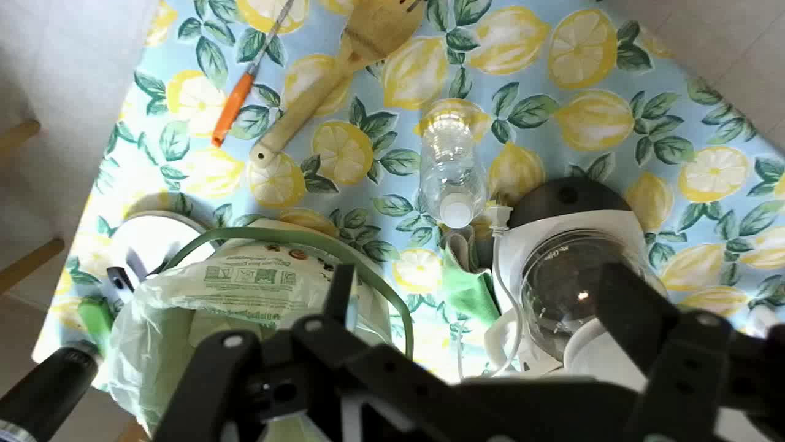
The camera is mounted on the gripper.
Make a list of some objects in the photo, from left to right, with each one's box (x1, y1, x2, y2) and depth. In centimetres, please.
black cylindrical object: [0, 341, 100, 442]; 60.2 cm
green sponge: [78, 297, 113, 357]; 66.0 cm
white plate: [111, 211, 215, 288]; 59.2 cm
orange handled screwdriver: [212, 0, 294, 148]; 52.4 cm
wooden spatula: [250, 0, 426, 168]; 47.6 cm
clear plastic bottle: [420, 115, 488, 228]; 37.5 cm
green cloth: [442, 227, 500, 326]; 58.5 cm

